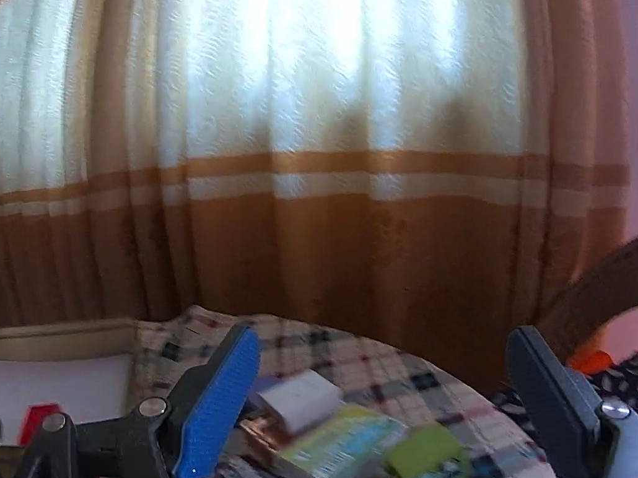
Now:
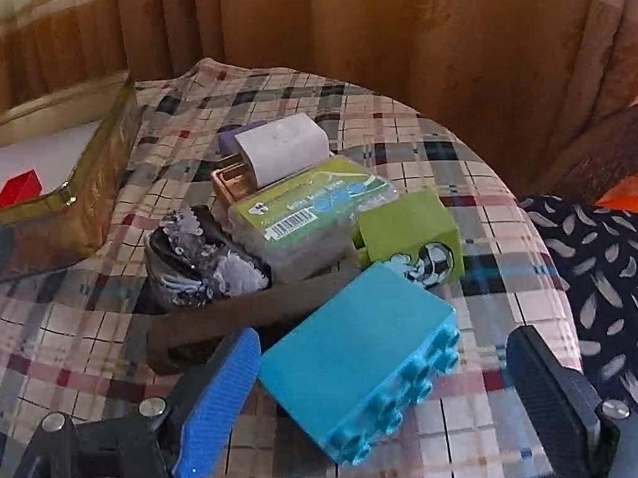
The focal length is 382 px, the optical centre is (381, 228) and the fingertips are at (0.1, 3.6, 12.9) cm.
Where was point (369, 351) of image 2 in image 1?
out of view
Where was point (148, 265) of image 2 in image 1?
out of view
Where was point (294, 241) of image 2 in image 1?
[340, 477]
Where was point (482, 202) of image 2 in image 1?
[469, 416]
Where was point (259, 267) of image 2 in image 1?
out of view
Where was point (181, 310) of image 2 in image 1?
out of view
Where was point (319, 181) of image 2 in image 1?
[343, 427]
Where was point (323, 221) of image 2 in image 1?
[357, 459]
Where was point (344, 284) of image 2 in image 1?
out of view
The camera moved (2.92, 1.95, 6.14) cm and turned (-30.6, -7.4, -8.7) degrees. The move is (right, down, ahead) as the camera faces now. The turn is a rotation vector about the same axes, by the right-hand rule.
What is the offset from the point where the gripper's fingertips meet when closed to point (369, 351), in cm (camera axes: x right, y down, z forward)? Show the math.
Match in image 1: out of view, so can't triangulate
Depth by eye ~ 11.7 cm
Right of the camera = (x - centre x) * depth / focal length = (369 - 381) * 11.7 / 382 = -0.4 cm
Down from the camera = (y - centre y) * depth / focal length = (351 - 228) * 11.7 / 382 = 3.8 cm
Offset = (right, down, depth) - fingertips = (-0.4, 3.8, 11.7) - (0.1, 3.6, 12.9) = (-0.5, 0.2, -1.2) cm
Is that point where the fingertips would close? yes
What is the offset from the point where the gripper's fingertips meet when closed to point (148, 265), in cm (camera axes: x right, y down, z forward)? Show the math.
Match in image 1: out of view, so can't triangulate
Depth by eye ~ 14.4 cm
Right of the camera ~ -10.2 cm
Down from the camera ~ 1.6 cm
Offset = (right, down, depth) - fingertips = (-10.2, 1.6, 14.4) - (0.1, 3.6, 12.9) = (-10.3, -2.0, 1.5) cm
Is that point where the fingertips would close? no
